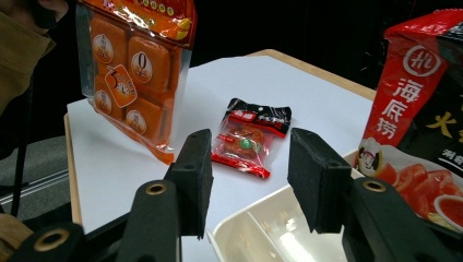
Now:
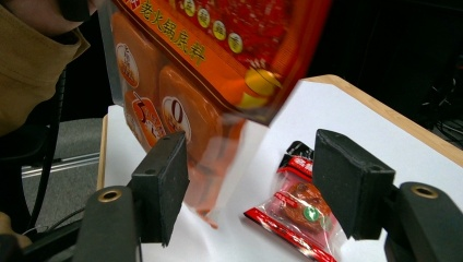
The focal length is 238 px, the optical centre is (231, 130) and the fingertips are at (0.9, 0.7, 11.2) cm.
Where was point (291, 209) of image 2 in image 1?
[231, 144]
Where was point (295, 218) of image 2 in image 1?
[234, 150]
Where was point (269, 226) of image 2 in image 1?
[216, 159]
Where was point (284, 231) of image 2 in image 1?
[227, 160]
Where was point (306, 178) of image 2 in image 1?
[243, 123]
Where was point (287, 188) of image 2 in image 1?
[228, 131]
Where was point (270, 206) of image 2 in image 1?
[216, 146]
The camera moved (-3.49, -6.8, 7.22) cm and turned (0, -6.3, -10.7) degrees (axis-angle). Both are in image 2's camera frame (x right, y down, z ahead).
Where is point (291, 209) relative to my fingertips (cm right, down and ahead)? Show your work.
Same point in image 1: (231, 144)
Lens distortion: small
With the camera's turn undone = (231, 144) rotated by (0, 6.3, 10.7) degrees = (254, 146)
Parallax in y = 146 - 209 = -63 px
Pixels from centre = 146 - 130 = 16 px
Depth = (focal length * move down - pixels from centre * move ahead) / parallax = (238 * (-6.8) - 16 * 7.22) / (-63) = (-1618.4 - 115.52) / (-63) = -1733.92 / (-63) = 27.5 cm
Right of the camera = (x - centre x) * depth / focal length = (291 - 231) * 27.5 / 238 = 6.9 cm
Down from the camera = (y - centre y) * depth / focal length = (209 - 130) * 27.5 / 238 = 9.1 cm
Offset = (right, down, depth) - fingertips = (6.9, 9.1, 27.5) - (0.9, 0.7, 11.2) = (6.0, 8.4, 16.3) cm
Between the fingers? no
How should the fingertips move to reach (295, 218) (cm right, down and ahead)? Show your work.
Same point in image 1: (234, 150)
Lens distortion: small
With the camera's turn undone = (234, 150) rotated by (0, 6.3, 10.7) degrees = (256, 153)
Parallax in y = 153 - 218 = -65 px
Pixels from centre = 153 - 130 = 23 px
Depth = (focal length * move down - pixels from centre * move ahead) / parallax = (238 * (-6.8) - 23 * 7.22) / (-65) = (-1618.4 - 166.06) / (-65) = -1784.46 / (-65) = 27.5 cm
Right of the camera = (x - centre x) * depth / focal length = (295 - 231) * 27.5 / 238 = 7.4 cm
Down from the camera = (y - centre y) * depth / focal length = (218 - 130) * 27.5 / 238 = 10.2 cm
Offset = (right, down, depth) - fingertips = (7.4, 10.2, 27.5) - (0.9, 0.7, 11.2) = (6.5, 9.5, 16.3) cm
Between the fingers? no
